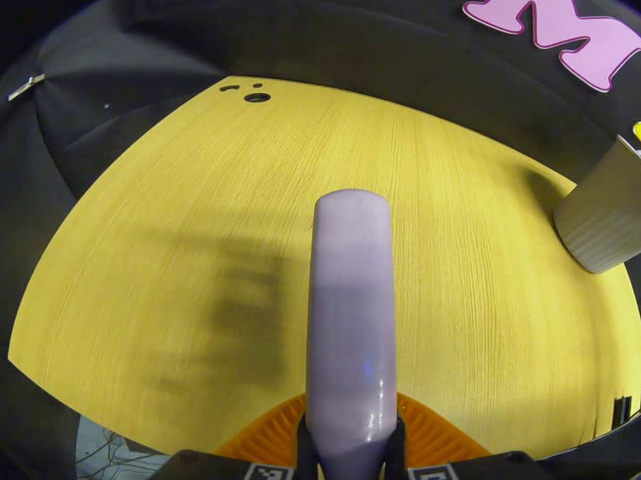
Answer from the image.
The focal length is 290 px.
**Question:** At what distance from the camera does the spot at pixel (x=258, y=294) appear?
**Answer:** 0.262 m.

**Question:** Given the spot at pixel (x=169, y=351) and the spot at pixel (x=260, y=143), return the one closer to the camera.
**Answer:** The spot at pixel (x=169, y=351).

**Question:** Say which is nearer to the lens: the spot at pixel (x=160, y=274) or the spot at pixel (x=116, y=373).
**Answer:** The spot at pixel (x=116, y=373).

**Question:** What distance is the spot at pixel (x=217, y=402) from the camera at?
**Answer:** 0.194 m.

